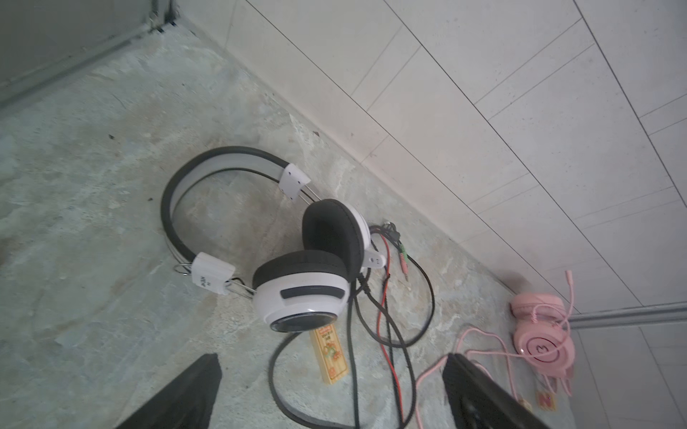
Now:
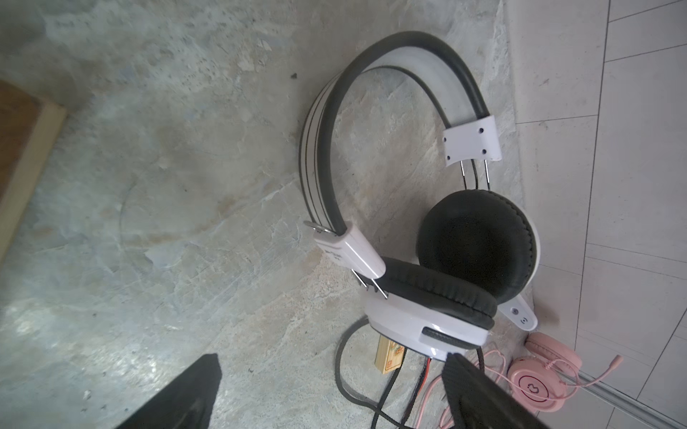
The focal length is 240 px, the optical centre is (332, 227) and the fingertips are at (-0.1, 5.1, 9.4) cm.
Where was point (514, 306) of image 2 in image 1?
[370, 257]
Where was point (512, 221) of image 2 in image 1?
[330, 208]
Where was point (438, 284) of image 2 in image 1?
[278, 260]
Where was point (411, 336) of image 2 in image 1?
[279, 306]
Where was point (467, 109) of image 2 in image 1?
[278, 167]
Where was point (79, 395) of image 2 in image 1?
out of view
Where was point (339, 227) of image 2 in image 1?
[190, 257]
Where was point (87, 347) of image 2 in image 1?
out of view
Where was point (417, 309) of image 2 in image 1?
[272, 283]
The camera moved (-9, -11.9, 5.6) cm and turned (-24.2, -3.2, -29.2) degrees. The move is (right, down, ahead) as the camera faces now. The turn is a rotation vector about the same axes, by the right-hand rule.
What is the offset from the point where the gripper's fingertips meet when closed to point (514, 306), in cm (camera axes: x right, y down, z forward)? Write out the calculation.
In image 1: (370, 257)
Lens distortion: small
With the camera's turn undone = (370, 257) rotated by (24.2, 3.2, 29.2) degrees = (390, 177)
Disparity in y = 177 - 306 = -129 px
Pixels from centre = 177 - 227 = -50 px
Depth = (focal length * move down - pixels from centre * move ahead) / disparity = (240 * (-11.9) - (-50) * 5.6) / (-129) = (-2856 - (-280)) / (-129) = -2576 / (-129) = 20.0 cm
Right of the camera ≈ 15.2 cm
Down from the camera ≈ 6.1 cm
Offset = (right, down, depth) - fingertips = (15.2, 6.1, 20.0) - (-0.1, 5.1, 9.4) = (15.3, 1.0, 10.6) cm
Between the fingers? no
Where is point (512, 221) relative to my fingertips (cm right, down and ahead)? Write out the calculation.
In image 1: (330, 208)
Lens distortion: small
With the camera's turn undone = (330, 208) rotated by (24.2, 3.2, 29.2) degrees = (382, 106)
Disparity in x = 382 - 512 = -130 px
Pixels from centre = 382 - 332 = 50 px
Depth = (focal length * move right - pixels from centre * move ahead) / disparity = (240 * (-9) - 50 * 5.6) / (-130) = (-2160 - 280) / (-130) = -2440 / (-130) = 18.8 cm
Right of the camera = (x - centre x) * depth / focal length = (512 - 332) * 18.8 / 240 = 14.1 cm
Down from the camera = (y - centre y) * depth / focal length = (221 - 227) * 18.8 / 240 = -0.5 cm
Offset = (right, down, depth) - fingertips = (14.1, -0.5, 18.8) - (-0.1, 5.1, 9.4) = (14.2, -5.6, 9.4) cm
Between the fingers? no
